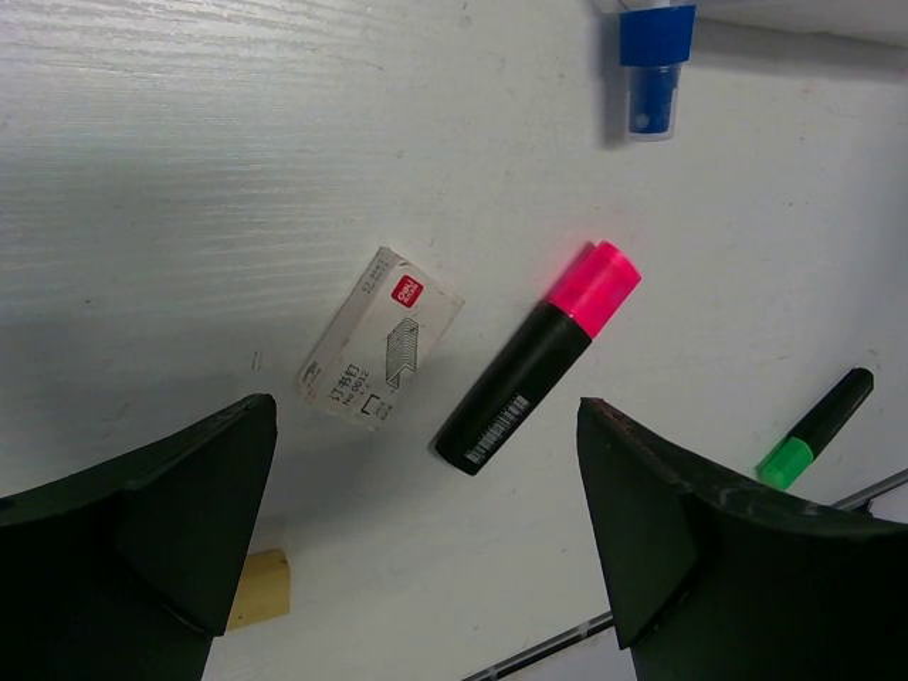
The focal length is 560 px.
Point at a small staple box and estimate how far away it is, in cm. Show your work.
Location: (380, 338)
Edge pixels: (331, 411), (424, 272)
Apparent size = √((424 − 331)² + (411 − 272)²) = 167 px
Physical size ≈ 5.3 cm
Distance = focal length × physical size ÷ apparent size = 560 × 5.3 ÷ 167 = 17.8 cm
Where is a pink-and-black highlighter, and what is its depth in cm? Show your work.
Location: (536, 362)
Edge pixels: (452, 464), (620, 252)
Apparent size = √((620 − 452)² + (464 − 252)²) = 270 px
Physical size ≈ 10.5 cm
Distance = focal length × physical size ÷ apparent size = 560 × 10.5 ÷ 270 = 21.8 cm
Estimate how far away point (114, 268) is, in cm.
14.7
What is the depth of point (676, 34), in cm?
17.4
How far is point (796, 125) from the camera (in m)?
0.258
